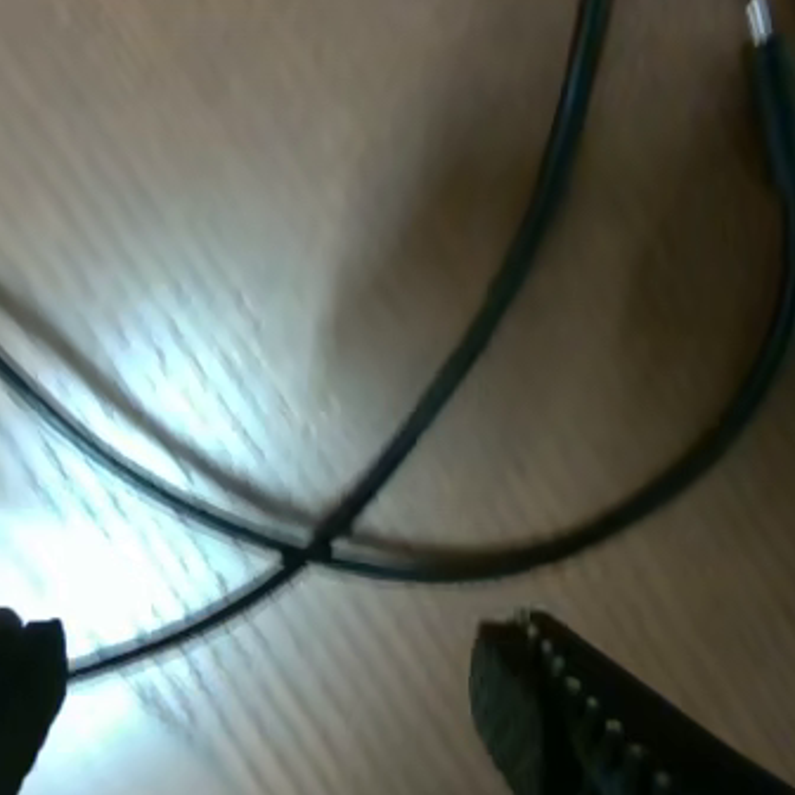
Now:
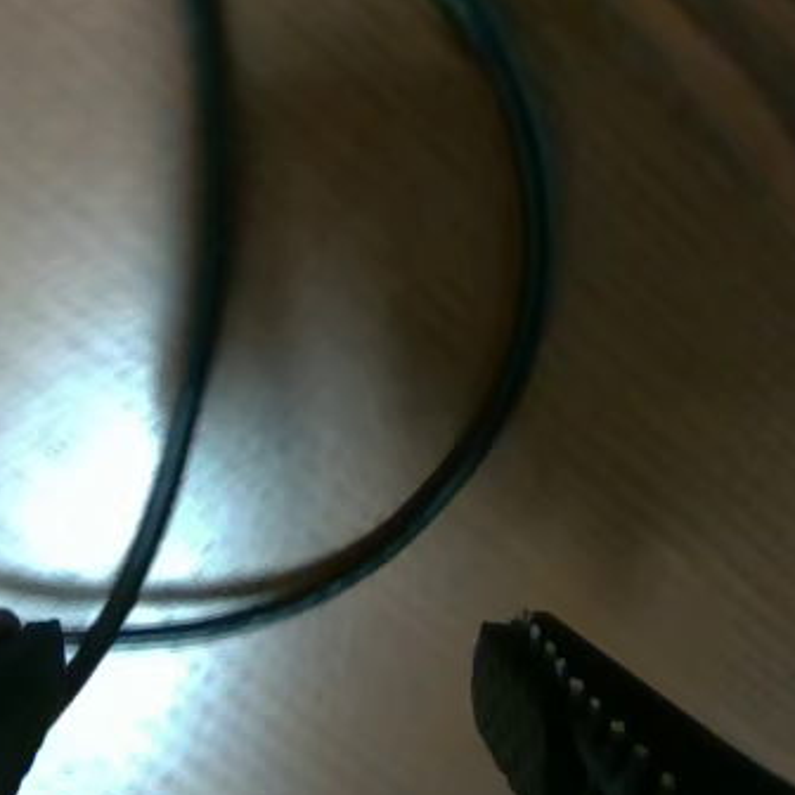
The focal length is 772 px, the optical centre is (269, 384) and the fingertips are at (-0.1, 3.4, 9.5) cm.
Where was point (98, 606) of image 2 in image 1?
[305, 530]
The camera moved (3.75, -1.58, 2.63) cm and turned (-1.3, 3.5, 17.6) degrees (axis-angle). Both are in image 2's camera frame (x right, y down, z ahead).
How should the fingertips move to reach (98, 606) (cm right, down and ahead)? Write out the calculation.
Same point in image 1: (305, 530)
Lens distortion: small
Without the rotation = (305, 530) rotated by (1.3, -3.5, -17.6) degrees = (298, 501)
Shift in x = 298 - 98 = 200 px
Pixels from centre = 298 - 269 = 29 px
Depth = (focal length * move right - pixels from centre * move ahead) / shift = (772 * 3.75 - 29 * 2.63) / 200 = (2895 - 76.27) / 200 = 2818.73 / 200 = 14.1 cm
Right of the camera = (x - centre x) * depth / focal length = (98 - 269) * 14.1 / 772 = -3.1 cm
Down from the camera = (y - centre y) * depth / focal length = (606 - 384) * 14.1 / 772 = 4.1 cm
From the fingertips = (right, down, depth) - fingertips = (-3.1, 4.1, 14.1) - (-0.1, 3.4, 9.5) = (-3.0, 0.7, 4.6) cm
If I closed now, would that point be between the fingertips? no
